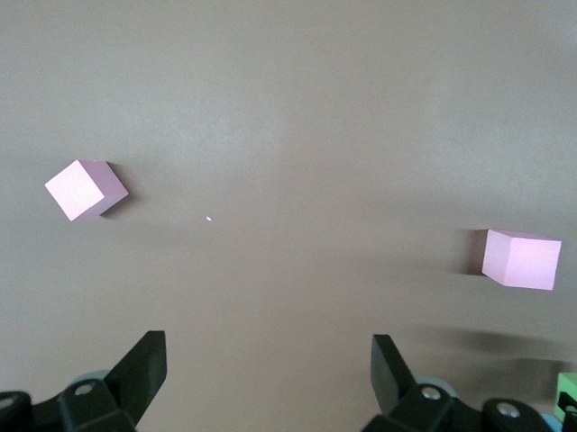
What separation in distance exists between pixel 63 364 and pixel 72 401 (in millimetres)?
591

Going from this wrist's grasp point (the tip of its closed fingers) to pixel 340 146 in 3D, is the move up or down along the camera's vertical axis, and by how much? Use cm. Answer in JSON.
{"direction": "up", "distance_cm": 16.4}

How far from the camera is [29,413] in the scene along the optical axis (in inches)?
3.88

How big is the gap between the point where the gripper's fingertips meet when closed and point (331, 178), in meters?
0.354

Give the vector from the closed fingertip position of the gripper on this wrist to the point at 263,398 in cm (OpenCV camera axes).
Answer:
(-3.3, 21.9, 38.3)

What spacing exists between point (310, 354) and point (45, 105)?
21.23 inches

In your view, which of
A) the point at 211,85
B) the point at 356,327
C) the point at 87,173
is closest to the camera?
the point at 87,173

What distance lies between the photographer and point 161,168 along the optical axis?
0.507 m

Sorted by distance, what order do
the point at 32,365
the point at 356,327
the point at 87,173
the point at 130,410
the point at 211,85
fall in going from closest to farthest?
the point at 130,410, the point at 87,173, the point at 211,85, the point at 356,327, the point at 32,365

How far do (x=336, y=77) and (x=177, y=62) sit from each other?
0.730ft

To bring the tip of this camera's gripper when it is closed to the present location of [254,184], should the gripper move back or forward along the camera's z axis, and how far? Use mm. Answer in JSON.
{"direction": "forward", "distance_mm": 336}

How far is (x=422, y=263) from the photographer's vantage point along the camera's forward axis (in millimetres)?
498

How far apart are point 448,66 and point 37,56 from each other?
57.4cm

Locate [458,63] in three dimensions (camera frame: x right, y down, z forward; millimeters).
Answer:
(220, -207, 457)

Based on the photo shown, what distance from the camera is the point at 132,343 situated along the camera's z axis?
0.552 meters

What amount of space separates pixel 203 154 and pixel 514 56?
17.16 inches

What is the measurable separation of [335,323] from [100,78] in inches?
19.42

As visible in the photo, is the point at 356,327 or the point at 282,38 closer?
the point at 282,38

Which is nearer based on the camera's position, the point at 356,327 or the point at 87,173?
the point at 87,173

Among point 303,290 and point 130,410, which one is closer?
point 130,410

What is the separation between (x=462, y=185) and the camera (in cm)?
47.9

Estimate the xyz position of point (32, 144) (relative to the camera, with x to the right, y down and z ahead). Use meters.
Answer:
(-0.386, -0.113, 0.517)

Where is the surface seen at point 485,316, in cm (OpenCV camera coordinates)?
(28.1, 14.0, 50.2)

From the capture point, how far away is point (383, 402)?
0.130 metres

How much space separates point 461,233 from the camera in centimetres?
48.8

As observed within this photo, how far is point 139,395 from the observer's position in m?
0.125

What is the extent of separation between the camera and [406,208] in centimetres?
48.9
